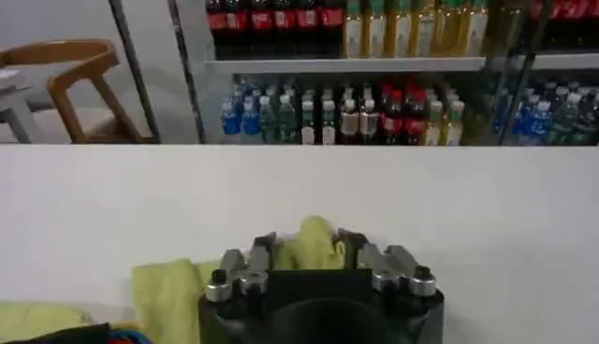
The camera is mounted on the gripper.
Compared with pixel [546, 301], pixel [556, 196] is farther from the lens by 3.2 in.
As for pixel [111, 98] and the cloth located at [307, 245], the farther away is pixel [111, 98].
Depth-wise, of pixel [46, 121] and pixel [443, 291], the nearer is pixel [443, 291].
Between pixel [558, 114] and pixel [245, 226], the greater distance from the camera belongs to pixel [558, 114].
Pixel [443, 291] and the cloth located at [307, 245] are 3.7 in apart.
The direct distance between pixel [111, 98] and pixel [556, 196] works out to 57.5 in.
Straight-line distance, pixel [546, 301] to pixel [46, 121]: 72.4 in.
